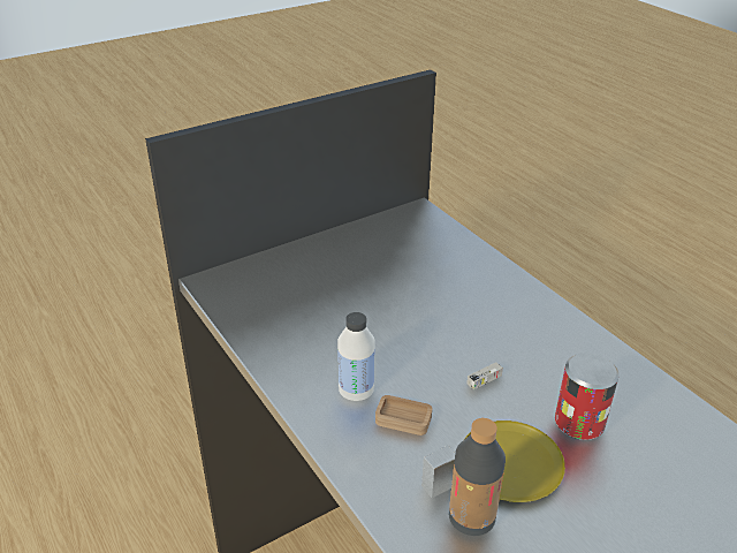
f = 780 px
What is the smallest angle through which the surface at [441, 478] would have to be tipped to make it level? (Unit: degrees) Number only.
90
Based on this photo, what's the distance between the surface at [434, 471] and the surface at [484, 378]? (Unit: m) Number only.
0.24
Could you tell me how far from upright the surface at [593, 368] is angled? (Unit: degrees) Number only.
90
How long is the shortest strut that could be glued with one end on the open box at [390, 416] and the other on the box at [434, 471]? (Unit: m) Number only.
0.08
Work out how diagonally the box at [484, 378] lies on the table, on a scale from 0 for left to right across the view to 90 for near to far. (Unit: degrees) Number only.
34
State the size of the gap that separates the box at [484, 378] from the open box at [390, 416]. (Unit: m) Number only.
0.09
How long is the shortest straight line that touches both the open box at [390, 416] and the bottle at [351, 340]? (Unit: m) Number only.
0.03
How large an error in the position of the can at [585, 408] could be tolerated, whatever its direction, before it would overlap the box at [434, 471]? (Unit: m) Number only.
0.19
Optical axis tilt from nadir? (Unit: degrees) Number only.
54
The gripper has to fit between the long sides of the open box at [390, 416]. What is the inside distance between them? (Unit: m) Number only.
0.04
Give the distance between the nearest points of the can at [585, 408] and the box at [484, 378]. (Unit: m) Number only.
0.11
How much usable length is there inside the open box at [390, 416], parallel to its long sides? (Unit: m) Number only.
0.07
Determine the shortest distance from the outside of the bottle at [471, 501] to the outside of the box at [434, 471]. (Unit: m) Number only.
0.02
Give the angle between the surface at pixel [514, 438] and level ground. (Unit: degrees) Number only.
0
